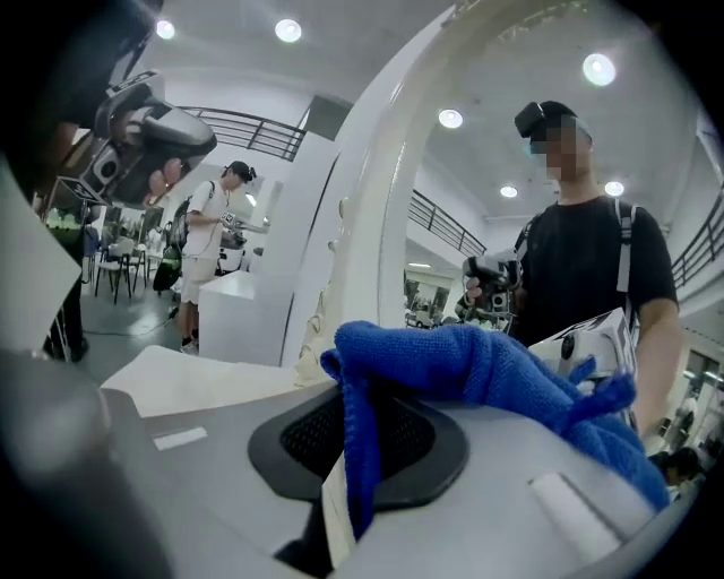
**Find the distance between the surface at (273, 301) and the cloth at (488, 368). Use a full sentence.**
Measured in 3D, the distance from the surface at (273, 301) to the cloth at (488, 368) is 114.3 centimeters.

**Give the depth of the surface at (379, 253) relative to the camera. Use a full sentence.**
The surface at (379, 253) is at a depth of 16.6 centimeters.

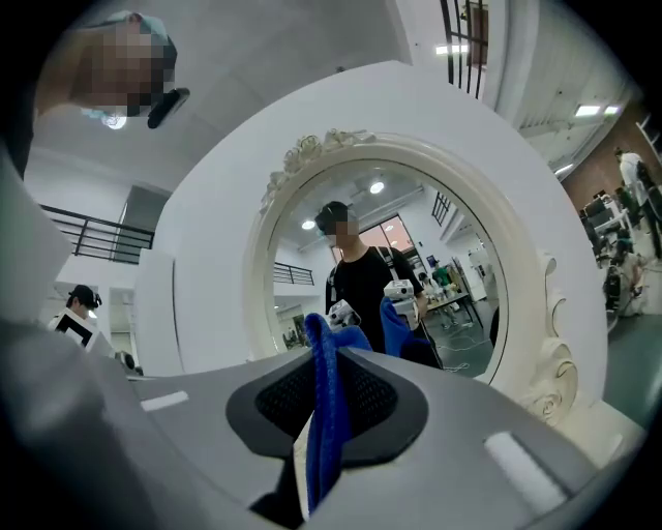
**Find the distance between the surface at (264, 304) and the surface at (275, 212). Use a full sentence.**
Measured in 3D, the distance from the surface at (264, 304) to the surface at (275, 212) is 22.1 centimeters.

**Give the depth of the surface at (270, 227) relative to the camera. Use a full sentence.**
The surface at (270, 227) is at a depth of 35.6 centimeters.

